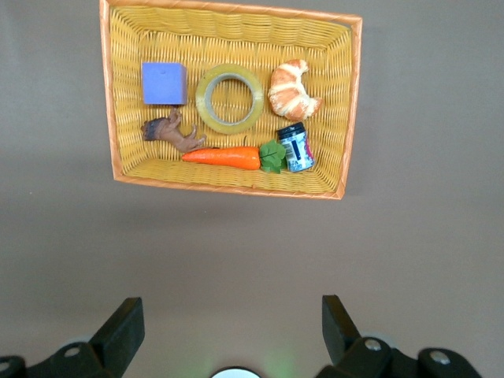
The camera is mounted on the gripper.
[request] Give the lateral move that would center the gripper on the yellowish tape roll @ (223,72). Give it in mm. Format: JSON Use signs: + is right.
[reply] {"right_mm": -35}
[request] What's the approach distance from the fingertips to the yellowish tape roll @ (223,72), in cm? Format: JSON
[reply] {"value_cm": 35.3}
